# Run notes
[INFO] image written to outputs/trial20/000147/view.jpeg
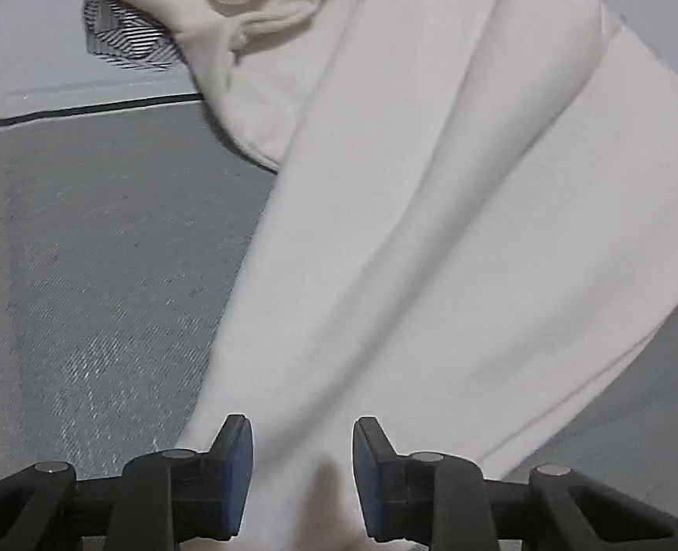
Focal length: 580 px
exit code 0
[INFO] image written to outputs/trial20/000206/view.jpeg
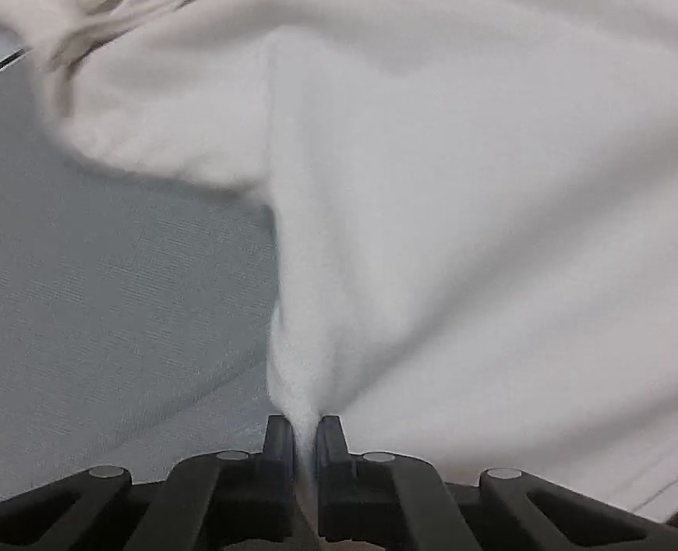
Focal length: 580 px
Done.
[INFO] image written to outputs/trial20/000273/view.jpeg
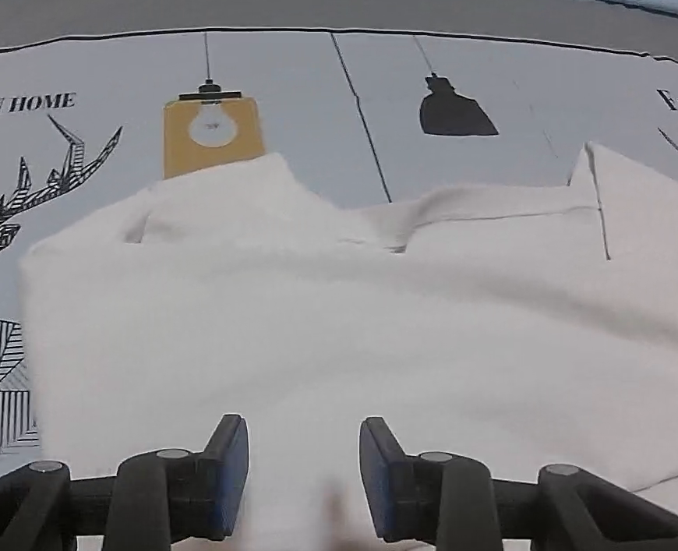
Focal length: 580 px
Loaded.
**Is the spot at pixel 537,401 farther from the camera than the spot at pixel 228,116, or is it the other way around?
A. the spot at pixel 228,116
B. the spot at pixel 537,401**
A

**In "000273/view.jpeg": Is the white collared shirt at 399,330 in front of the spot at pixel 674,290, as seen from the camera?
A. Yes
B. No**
A

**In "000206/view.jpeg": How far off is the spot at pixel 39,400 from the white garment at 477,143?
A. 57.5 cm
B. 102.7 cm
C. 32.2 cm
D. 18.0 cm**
D

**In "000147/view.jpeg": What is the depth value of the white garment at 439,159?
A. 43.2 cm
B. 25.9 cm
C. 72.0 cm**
B

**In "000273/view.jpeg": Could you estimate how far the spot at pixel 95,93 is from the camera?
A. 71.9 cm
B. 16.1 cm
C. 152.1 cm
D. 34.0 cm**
D

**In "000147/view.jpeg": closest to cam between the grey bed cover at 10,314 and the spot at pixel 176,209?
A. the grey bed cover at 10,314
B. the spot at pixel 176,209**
A

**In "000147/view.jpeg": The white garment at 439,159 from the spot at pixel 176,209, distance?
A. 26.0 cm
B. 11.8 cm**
B

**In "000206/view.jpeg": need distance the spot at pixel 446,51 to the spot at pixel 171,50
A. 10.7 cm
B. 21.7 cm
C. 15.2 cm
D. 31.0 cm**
A

